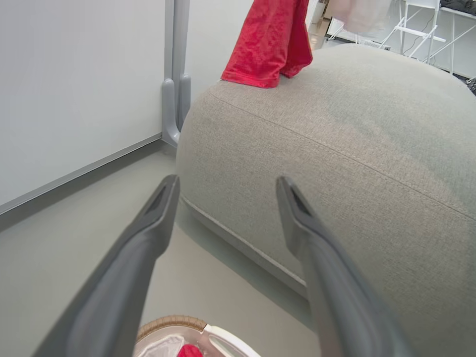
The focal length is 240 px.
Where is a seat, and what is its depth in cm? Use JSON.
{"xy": [374, 149], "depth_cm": 29.8}
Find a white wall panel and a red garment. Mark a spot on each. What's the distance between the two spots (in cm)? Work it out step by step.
White wall panel: pixel (27, 99), depth ≈ 39.8 cm
Red garment: pixel (269, 45), depth ≈ 36.5 cm
Difference across the image ≈ 41.0 cm
Depth difference = 39.8 − 36.5 = 3.3 cm
Total distance = √(difference across the image² + depth difference²) = √(41.0² + 3.3²) = 41.1 cm
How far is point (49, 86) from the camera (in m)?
0.417
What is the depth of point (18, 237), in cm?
47.6
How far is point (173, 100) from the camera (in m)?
0.677
